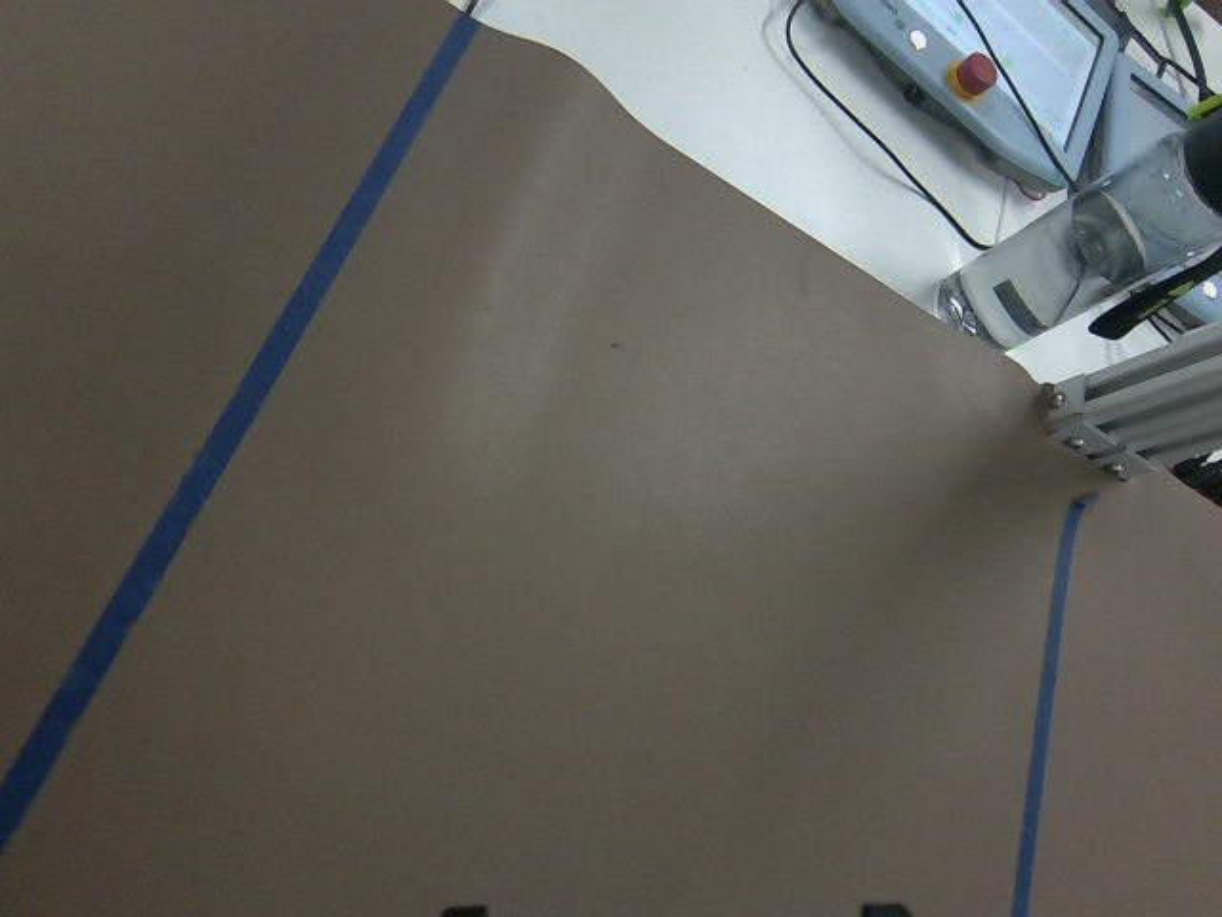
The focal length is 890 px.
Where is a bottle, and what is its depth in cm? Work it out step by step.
Pixel: (1148, 218)
Edge pixels: (1070, 197), (1122, 291)
Size in the image = √((1122 - 1070)² + (291 - 197)²) = 107 px
Actual size ≈ 6.6 cm
Distance from the camera = focal length × actual size / size in the image = 890 × 6.6 / 107 = 54.9 cm
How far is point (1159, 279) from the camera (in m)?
0.549
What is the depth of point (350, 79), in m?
0.370
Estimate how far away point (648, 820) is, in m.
0.339
